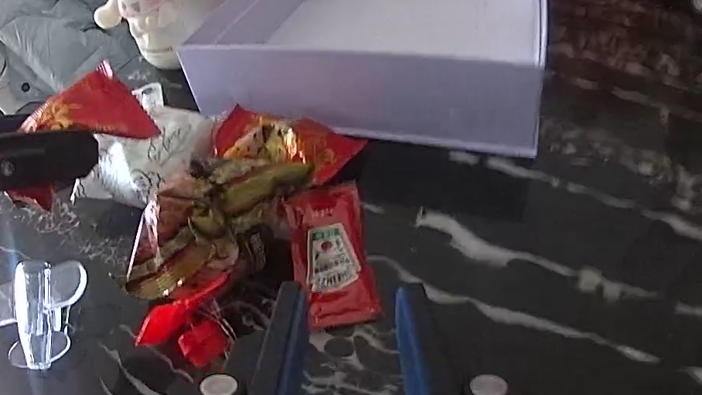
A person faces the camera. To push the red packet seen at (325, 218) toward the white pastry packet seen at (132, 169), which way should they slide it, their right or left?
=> right
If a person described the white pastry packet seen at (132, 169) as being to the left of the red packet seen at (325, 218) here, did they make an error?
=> no
